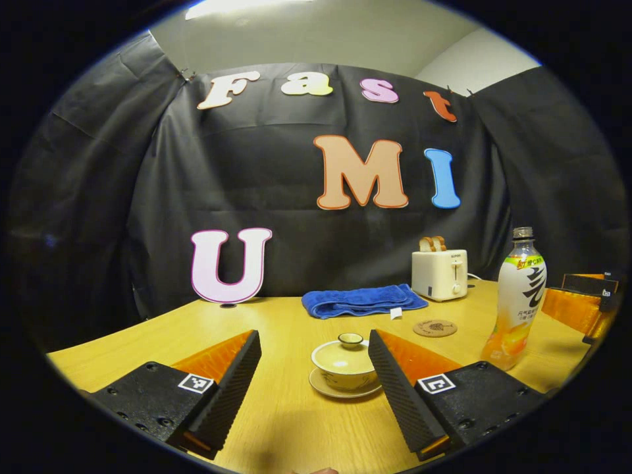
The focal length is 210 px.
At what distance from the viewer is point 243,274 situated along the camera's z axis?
0.68 meters

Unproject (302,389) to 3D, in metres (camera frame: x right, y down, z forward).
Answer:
(-0.015, 0.204, 0.188)

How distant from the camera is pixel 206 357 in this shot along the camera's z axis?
0.09 metres

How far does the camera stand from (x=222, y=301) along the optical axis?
0.61 metres

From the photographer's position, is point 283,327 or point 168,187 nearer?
point 283,327

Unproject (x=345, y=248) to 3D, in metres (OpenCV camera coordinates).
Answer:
(0.102, 0.045, 0.730)

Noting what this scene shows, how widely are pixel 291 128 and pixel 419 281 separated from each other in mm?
794

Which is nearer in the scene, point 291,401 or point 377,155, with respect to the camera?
point 291,401

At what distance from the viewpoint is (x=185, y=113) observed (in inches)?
26.22

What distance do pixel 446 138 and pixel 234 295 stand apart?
3.991 ft

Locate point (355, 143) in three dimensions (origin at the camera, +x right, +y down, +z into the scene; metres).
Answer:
(0.157, -0.420, 0.747)

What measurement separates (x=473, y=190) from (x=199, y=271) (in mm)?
1228

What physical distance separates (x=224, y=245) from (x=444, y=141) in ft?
3.66

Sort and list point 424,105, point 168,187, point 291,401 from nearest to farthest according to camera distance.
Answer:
point 291,401, point 168,187, point 424,105

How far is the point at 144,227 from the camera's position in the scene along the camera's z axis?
62.2 centimetres

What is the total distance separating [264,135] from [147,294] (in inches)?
33.76

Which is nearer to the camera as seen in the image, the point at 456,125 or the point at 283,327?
the point at 283,327

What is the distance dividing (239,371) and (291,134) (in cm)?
83.2

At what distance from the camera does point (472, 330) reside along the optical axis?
0.28 meters

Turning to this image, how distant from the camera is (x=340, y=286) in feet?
2.39

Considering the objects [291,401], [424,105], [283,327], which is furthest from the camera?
[424,105]

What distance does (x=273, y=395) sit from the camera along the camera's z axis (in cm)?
17.2

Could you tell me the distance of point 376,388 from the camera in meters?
0.15
